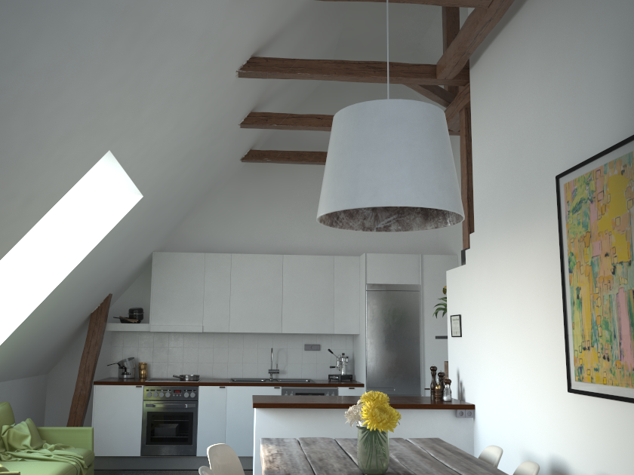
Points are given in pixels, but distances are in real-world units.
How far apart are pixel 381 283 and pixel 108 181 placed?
3482 millimetres

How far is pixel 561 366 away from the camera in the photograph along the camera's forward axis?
3745mm

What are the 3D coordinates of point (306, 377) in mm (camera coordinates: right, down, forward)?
(-133, 1680, 8044)

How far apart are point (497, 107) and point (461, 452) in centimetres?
242

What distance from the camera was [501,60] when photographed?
4.73 m

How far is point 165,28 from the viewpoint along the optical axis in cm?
368

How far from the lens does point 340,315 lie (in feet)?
25.4

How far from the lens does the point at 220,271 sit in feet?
25.2

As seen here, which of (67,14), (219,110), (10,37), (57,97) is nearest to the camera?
(10,37)

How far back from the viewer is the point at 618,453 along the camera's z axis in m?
3.16

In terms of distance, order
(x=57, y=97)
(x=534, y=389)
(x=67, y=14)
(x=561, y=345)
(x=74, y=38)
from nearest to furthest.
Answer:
(x=67, y=14), (x=74, y=38), (x=57, y=97), (x=561, y=345), (x=534, y=389)

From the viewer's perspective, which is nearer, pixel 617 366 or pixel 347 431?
pixel 617 366

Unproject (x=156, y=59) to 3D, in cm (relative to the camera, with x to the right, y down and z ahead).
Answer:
(-94, -104, 389)

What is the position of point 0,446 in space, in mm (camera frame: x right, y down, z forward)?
(-2489, 1646, 5192)

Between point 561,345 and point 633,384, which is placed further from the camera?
point 561,345

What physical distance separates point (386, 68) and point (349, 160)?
2.67 m

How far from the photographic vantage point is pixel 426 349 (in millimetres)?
7499

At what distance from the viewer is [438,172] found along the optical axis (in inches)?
117

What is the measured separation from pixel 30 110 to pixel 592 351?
2966 mm

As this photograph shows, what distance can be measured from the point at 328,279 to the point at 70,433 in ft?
10.8

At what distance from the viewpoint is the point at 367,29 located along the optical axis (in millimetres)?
7367

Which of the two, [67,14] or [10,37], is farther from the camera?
[67,14]

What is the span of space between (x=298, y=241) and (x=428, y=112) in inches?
210
